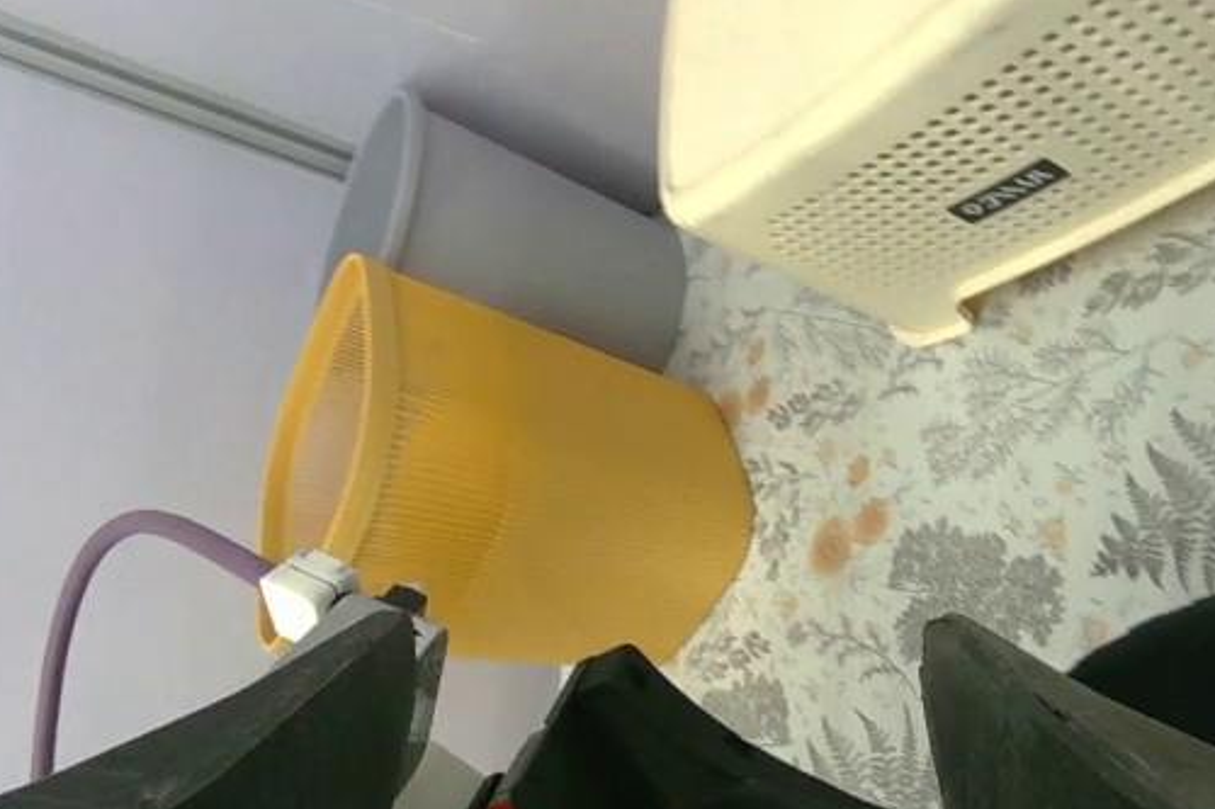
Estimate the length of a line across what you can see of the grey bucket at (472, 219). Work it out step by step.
Actual size ≈ 32.4 cm
Edge pixels: (348, 175), (683, 277)
Apparent size = √((683 - 348)² + (277 - 175)²) = 350 px
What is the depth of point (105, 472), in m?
0.861
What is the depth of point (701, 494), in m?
0.767
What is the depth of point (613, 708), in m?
0.275
